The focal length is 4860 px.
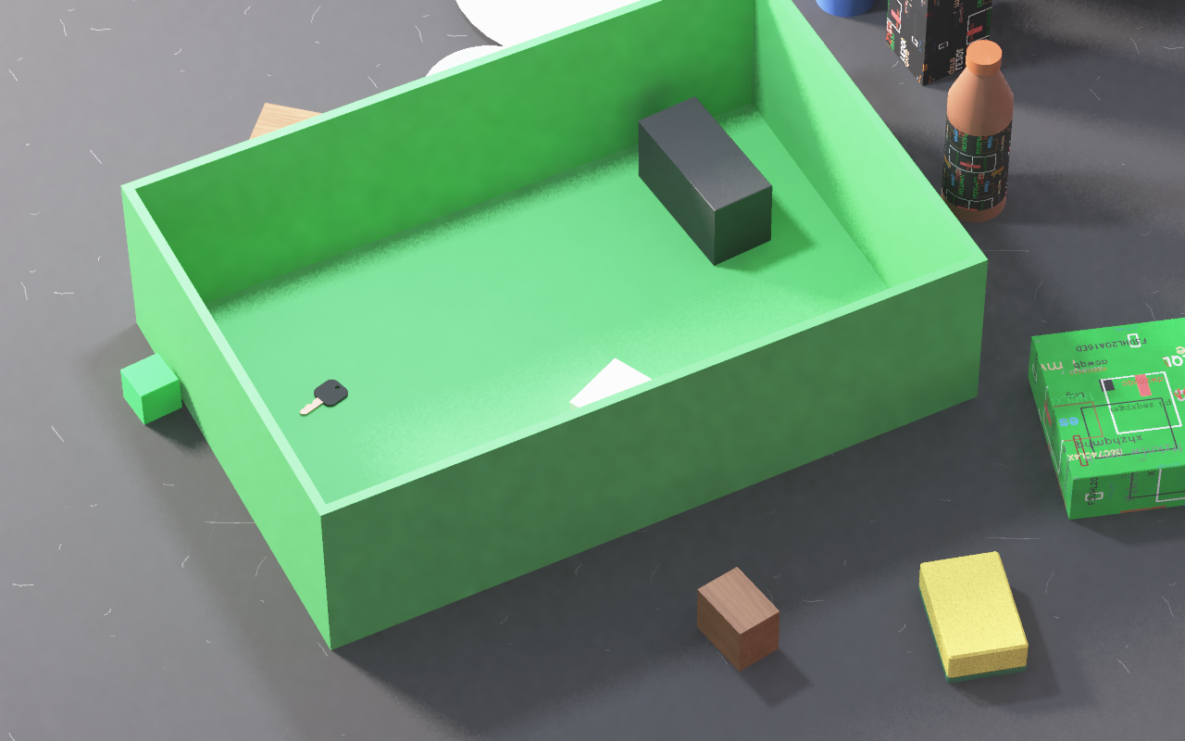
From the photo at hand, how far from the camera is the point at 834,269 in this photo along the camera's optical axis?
4197mm

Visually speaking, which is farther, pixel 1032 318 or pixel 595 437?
pixel 1032 318

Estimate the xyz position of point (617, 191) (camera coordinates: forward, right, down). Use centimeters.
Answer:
(426.0, 2.2, -15.7)

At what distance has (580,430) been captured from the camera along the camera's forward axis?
388.0 cm

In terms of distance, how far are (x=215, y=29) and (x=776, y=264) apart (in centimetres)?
58.2

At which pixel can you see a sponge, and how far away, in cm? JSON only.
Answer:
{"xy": [973, 617], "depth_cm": 390.2}

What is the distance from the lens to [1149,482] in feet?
13.094

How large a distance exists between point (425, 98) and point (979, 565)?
627mm

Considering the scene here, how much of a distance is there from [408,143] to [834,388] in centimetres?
44.1

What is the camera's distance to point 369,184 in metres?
4.169

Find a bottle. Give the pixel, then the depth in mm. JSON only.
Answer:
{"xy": [978, 137], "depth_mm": 4156}

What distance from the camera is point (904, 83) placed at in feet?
14.269

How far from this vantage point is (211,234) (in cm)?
411.9

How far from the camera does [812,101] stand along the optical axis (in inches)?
165.01

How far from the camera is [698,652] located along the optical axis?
3.924 meters

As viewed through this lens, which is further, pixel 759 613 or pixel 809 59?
pixel 809 59

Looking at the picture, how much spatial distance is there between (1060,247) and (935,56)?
0.751ft

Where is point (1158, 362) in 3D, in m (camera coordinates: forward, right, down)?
(4.057, 0.473, -0.007)
